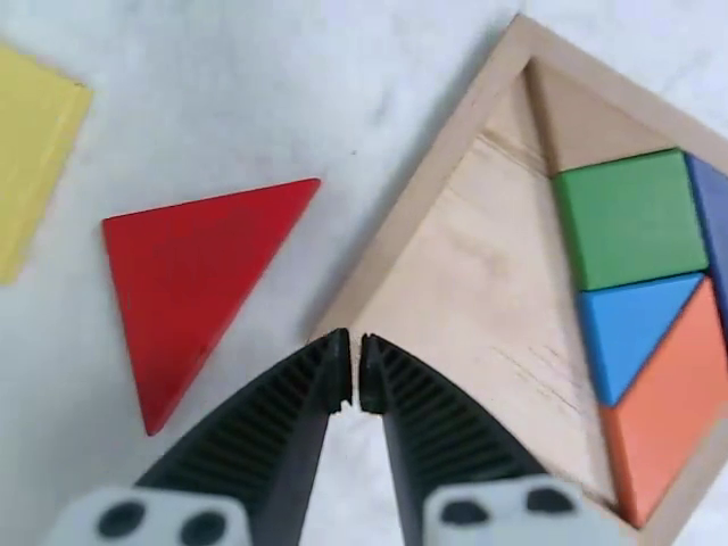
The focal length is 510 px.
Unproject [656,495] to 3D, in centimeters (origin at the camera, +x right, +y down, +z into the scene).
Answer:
(7.9, 6.2, 14.4)

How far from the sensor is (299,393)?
10.5 cm

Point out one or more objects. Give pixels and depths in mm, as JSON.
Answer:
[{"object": "small tan triangle", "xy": [570, 115], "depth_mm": 146}, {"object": "red triangle", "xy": [189, 273], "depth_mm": 149}, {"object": "wooden tray", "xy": [427, 182], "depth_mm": 148}]

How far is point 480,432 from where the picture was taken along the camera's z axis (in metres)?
0.093

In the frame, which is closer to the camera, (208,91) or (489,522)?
(489,522)

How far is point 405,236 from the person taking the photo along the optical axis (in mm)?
149

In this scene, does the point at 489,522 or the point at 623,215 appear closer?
the point at 489,522

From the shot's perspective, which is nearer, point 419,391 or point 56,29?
point 419,391

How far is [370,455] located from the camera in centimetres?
15.3

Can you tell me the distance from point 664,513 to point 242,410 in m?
0.123

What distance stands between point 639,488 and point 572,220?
0.253 ft

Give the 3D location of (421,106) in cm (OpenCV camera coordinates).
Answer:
(1.4, -5.0, 15.3)

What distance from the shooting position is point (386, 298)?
0.498 ft

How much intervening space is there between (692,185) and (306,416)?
0.122 m

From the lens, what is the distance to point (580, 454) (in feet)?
0.490

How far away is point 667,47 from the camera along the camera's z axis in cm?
15.2

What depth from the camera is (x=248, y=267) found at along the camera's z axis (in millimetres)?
149

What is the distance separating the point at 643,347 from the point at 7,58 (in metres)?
0.200
